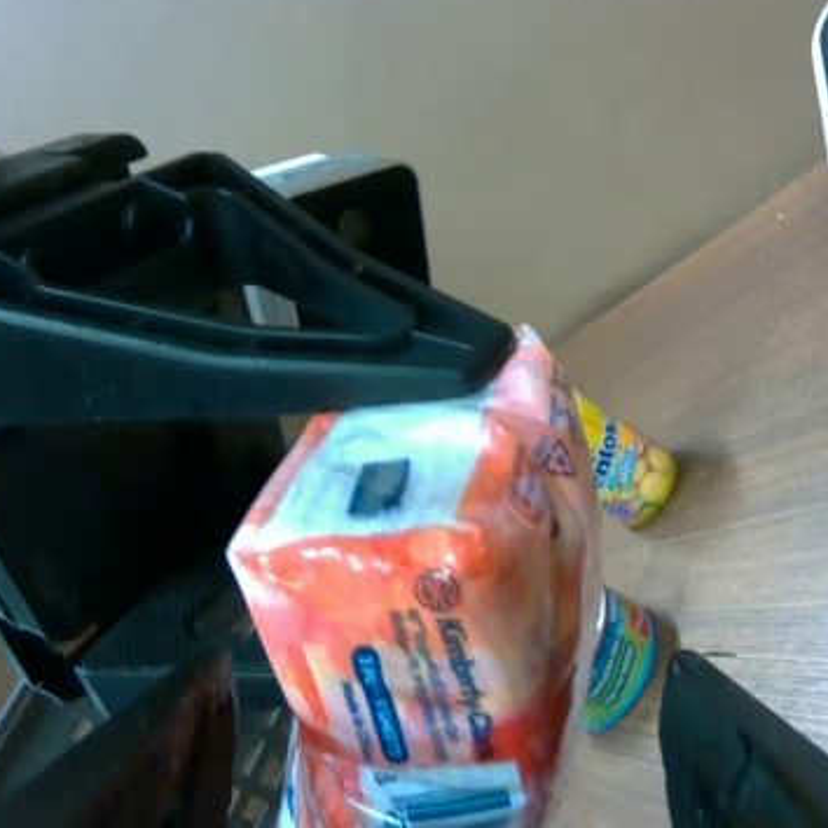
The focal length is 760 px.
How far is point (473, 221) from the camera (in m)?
0.747
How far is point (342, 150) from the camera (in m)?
0.747
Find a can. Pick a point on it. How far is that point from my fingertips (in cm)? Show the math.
Where the fingertips would meet: pixel (446, 684), depth: about 9.5 cm
Can: pixel (625, 621), depth: about 38.1 cm
Ahead = object depth - fingertip depth = 38.1 - 9.5 = 28.6 cm
Right of the fingertips: about 8.9 cm
Down from the fingertips: about 7.4 cm
Distance = sqrt(ahead^2 + right^2 + down^2) = sqrt(28.6^2 + 8.9^2 + 7.4^2) = 30.9 cm
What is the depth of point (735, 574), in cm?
35.9
